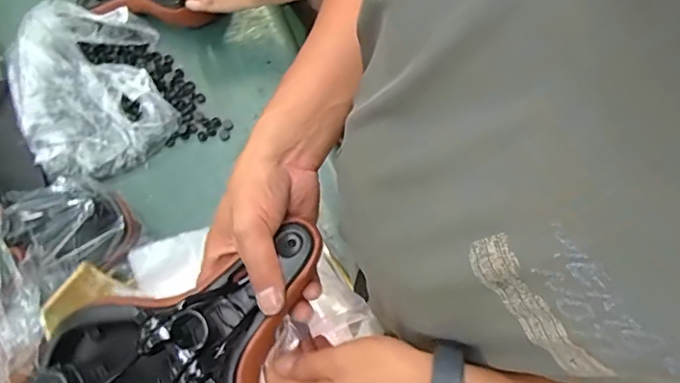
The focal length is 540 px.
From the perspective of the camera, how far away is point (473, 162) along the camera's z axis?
0.26 m

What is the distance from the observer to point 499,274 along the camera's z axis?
0.888 feet

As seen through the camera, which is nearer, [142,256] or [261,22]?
[142,256]

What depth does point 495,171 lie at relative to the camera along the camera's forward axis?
0.25m

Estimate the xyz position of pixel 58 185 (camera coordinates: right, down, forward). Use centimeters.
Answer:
(-42.9, -0.9, 82.1)

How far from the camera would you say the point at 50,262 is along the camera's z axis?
2.318ft

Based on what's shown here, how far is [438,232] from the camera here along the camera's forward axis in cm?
30.6

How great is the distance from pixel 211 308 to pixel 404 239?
16.7 cm

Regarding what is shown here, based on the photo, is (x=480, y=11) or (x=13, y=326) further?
(x=13, y=326)

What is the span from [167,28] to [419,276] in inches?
29.95

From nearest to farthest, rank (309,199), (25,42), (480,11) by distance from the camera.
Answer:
(480,11) → (309,199) → (25,42)

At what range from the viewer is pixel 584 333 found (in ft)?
0.81

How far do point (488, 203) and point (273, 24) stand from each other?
754 millimetres

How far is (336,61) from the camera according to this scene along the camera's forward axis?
1.448 ft

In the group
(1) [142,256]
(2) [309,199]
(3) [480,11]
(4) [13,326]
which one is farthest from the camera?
(1) [142,256]

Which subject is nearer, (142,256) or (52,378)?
(52,378)

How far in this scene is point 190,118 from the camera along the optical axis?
2.897ft

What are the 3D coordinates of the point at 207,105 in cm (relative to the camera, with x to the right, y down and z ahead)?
(-21.8, -14.2, 88.9)

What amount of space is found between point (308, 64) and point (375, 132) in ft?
0.44

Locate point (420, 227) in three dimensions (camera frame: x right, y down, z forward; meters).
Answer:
(0.048, 0.021, 0.321)

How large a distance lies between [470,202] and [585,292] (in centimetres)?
6.7

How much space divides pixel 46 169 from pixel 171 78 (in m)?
0.24

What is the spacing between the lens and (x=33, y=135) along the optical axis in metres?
0.85
